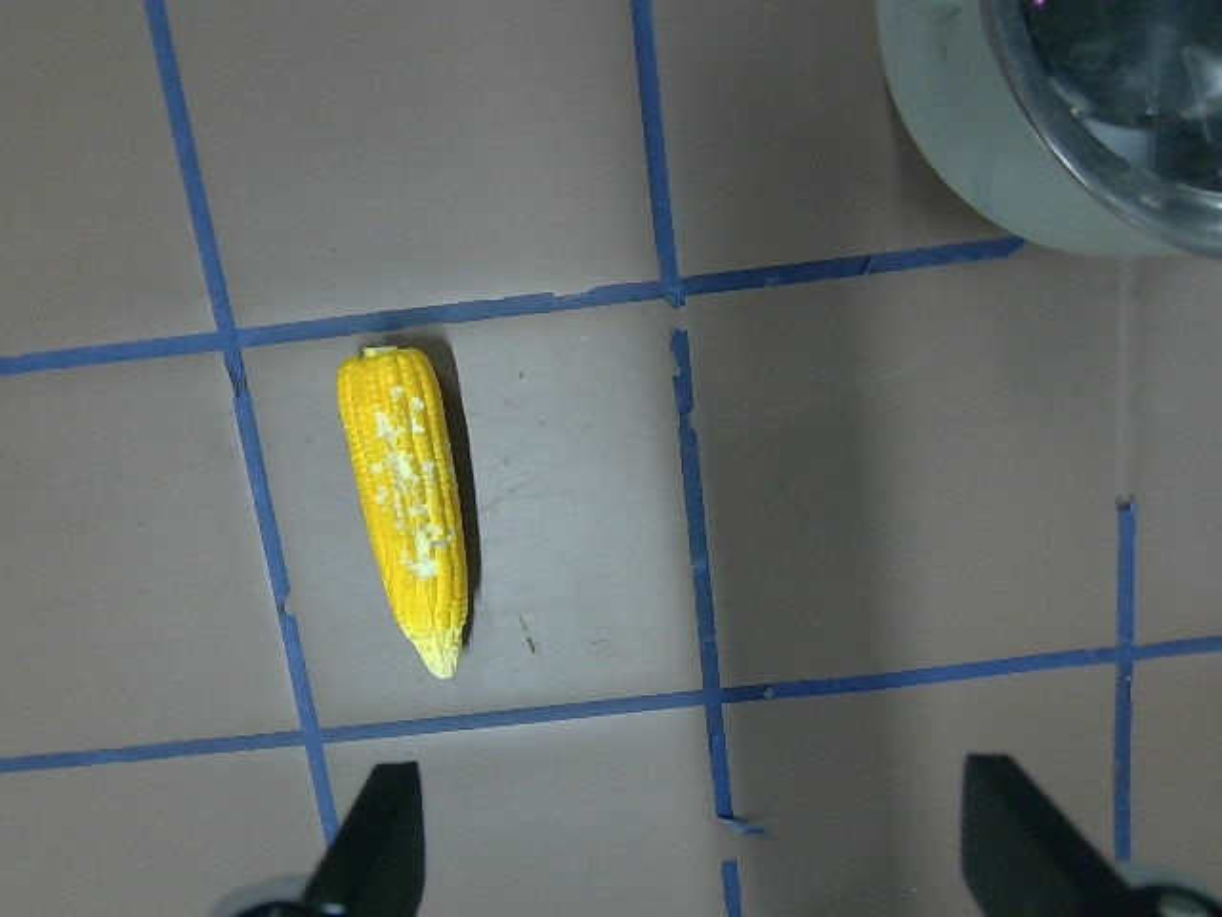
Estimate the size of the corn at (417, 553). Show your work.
True span: about 18.1 cm
Edges: (380, 347), (440, 676)
Span in the image = sqrt((440 - 380)^2 + (676 - 347)^2) = 334 px
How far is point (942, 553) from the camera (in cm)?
49.7
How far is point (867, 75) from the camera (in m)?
0.439
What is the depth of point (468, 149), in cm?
44.9
